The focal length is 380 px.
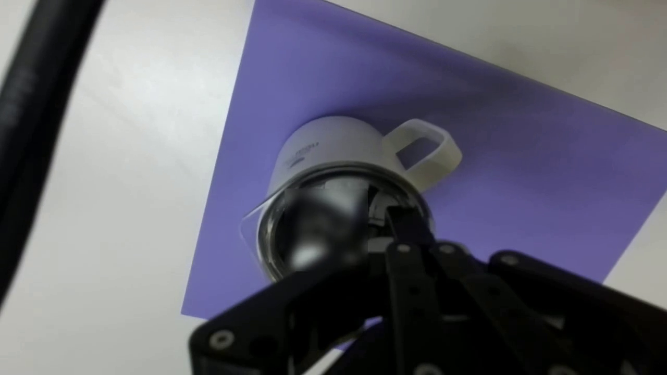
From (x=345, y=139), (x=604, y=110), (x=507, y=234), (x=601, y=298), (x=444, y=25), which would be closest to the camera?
(x=601, y=298)

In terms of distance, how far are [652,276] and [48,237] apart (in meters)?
0.49

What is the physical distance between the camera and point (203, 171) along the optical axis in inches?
10.55

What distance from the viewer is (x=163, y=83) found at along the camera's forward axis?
243mm

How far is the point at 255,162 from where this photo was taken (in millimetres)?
267

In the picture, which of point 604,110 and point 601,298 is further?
point 604,110

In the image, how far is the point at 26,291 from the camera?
300 millimetres

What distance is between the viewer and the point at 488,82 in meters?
0.25

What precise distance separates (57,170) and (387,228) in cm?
23.7

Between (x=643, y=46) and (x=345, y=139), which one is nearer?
(x=345, y=139)

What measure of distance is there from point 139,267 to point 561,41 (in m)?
0.34

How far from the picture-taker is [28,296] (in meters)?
0.30

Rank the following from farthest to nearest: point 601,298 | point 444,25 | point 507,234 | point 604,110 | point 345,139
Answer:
1. point 507,234
2. point 604,110
3. point 444,25
4. point 345,139
5. point 601,298

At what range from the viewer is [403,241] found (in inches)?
5.21

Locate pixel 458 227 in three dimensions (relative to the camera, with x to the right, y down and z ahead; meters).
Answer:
(0.096, 0.030, 0.297)

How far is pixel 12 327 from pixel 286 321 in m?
0.34

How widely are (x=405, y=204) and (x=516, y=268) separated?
2.45 inches

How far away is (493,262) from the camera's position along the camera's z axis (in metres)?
0.12

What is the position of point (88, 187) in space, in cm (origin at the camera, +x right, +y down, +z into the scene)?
(-17.3, -0.1, 26.9)

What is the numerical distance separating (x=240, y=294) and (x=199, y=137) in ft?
0.43

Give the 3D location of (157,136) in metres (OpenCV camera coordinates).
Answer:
(-0.119, -0.035, 0.257)

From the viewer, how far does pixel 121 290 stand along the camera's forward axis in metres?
0.30

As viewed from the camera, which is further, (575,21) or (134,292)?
(134,292)
